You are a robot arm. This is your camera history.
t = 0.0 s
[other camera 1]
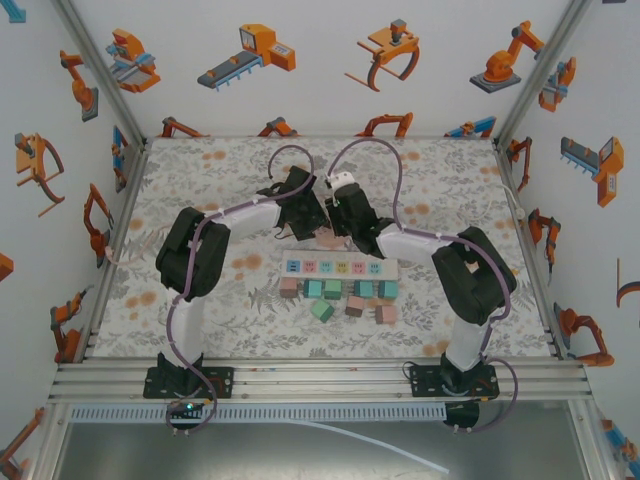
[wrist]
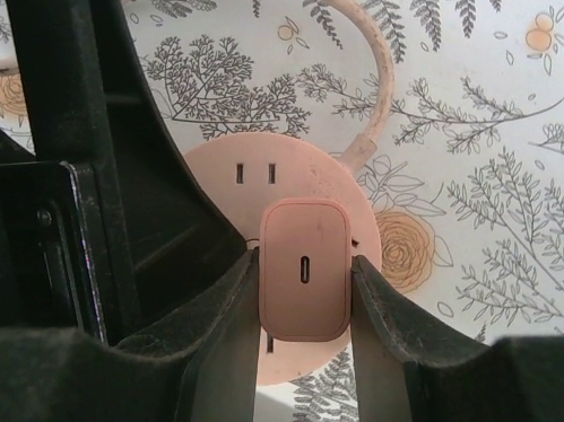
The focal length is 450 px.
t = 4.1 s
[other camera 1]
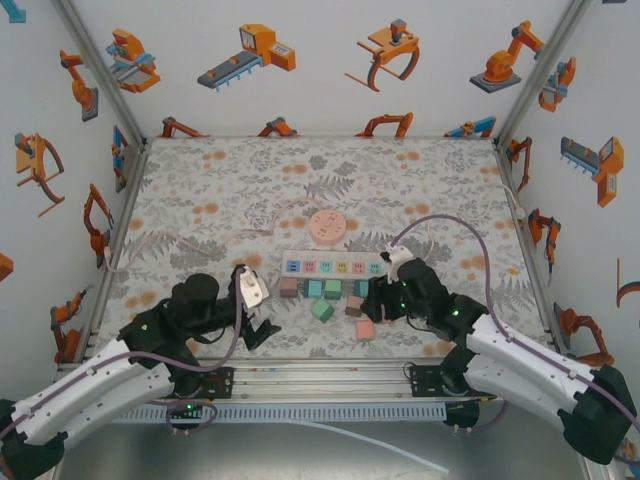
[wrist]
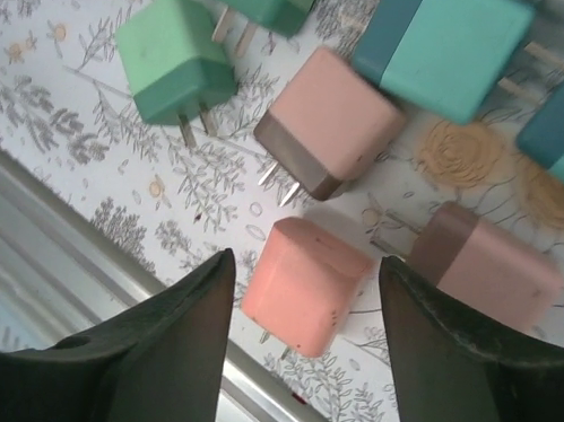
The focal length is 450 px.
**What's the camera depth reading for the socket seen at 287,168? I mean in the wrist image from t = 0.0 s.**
Roughly 17.4 centimetres.

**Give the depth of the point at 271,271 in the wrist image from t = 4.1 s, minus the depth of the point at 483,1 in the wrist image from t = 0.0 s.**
-3.3 centimetres.

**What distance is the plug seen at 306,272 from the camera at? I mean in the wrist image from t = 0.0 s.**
Roughly 12.9 centimetres.

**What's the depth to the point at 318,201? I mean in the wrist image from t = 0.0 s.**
Roughly 13.4 centimetres.

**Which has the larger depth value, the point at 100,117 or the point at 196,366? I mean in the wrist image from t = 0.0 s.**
The point at 100,117.

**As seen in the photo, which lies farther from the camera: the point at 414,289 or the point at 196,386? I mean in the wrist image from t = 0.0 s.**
The point at 414,289.

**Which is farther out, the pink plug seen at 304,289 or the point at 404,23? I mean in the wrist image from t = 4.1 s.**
The pink plug seen at 304,289.

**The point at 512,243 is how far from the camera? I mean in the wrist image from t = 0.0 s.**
Roughly 20.5 centimetres.

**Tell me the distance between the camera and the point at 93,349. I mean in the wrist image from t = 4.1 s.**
Roughly 7.1 centimetres.

